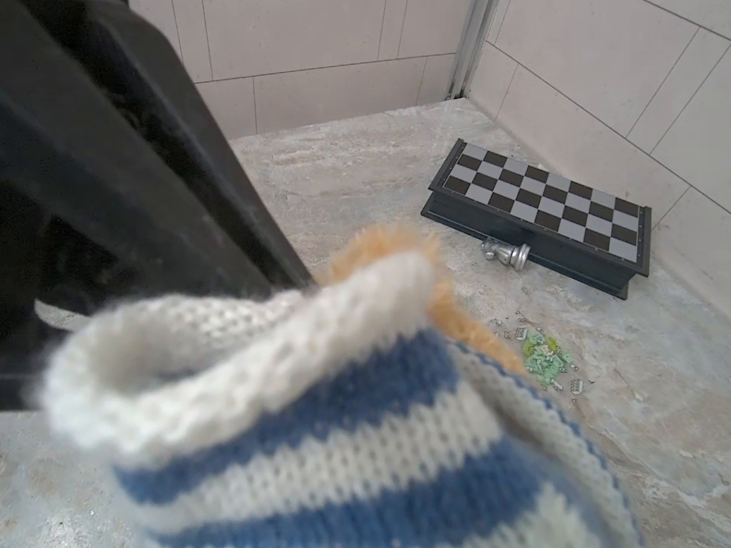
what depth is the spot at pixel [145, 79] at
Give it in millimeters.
77 millimeters.
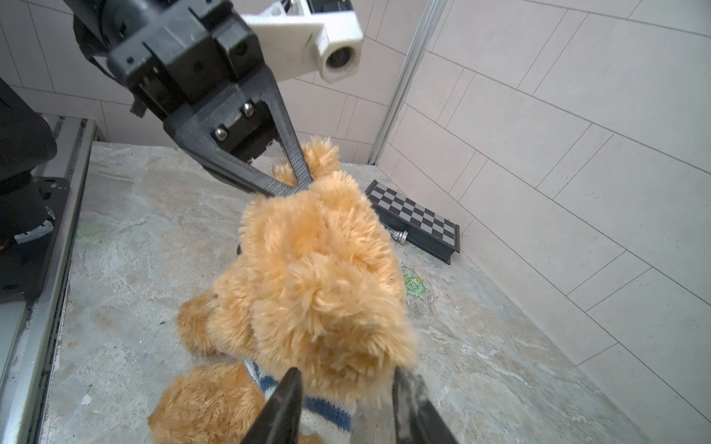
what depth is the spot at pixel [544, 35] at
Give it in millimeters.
496 millimeters.
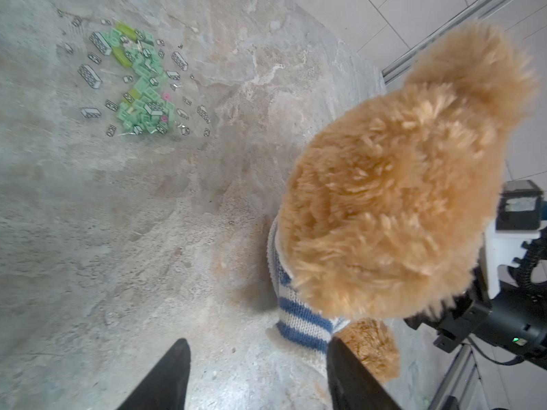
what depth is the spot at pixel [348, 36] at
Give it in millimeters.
585 millimeters.
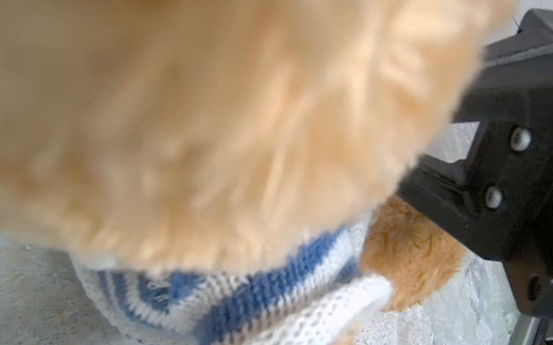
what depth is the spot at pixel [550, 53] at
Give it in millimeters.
130 millimeters.
